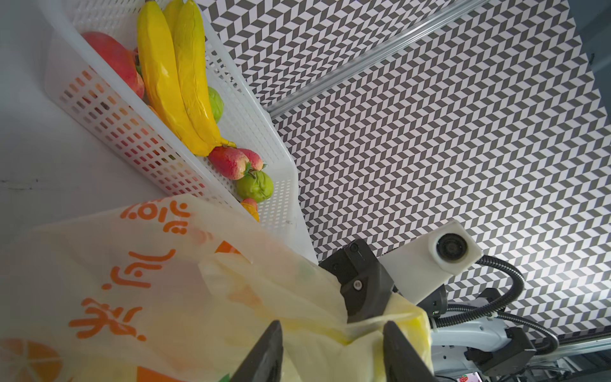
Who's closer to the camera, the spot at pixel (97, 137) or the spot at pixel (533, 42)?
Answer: The spot at pixel (97, 137), by the look of it.
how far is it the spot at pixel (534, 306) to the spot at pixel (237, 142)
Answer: Estimated: 96.0 cm.
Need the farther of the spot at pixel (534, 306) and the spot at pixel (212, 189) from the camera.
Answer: The spot at pixel (534, 306) is the more distant one.
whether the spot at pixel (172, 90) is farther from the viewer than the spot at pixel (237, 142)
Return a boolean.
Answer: False
